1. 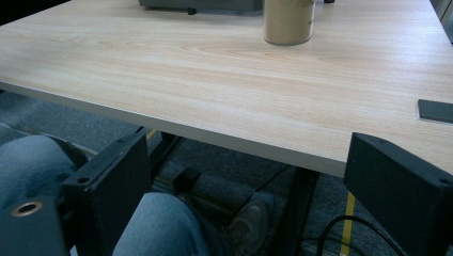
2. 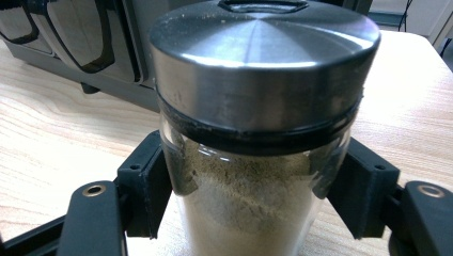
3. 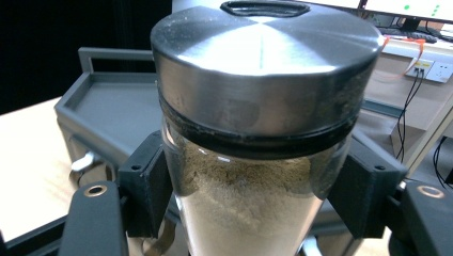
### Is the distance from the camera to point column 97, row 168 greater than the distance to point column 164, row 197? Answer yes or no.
yes

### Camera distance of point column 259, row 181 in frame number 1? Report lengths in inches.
31.9in.

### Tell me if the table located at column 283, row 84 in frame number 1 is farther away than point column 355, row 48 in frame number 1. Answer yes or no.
no

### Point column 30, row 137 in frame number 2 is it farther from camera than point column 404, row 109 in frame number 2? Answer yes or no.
no

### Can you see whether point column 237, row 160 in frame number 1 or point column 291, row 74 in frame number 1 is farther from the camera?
Point column 237, row 160 in frame number 1 is more distant.

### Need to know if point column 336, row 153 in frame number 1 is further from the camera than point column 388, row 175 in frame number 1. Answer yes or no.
yes

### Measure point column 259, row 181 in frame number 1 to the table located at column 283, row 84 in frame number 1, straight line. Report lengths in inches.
It's about 25.2in.

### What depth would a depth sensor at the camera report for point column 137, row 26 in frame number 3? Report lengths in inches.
Roughly 49.1in from the viewpoint.

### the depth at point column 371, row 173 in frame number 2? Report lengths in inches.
Roughly 2.6in.

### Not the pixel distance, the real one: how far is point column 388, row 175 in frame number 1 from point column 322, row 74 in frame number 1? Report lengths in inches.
approx 6.4in

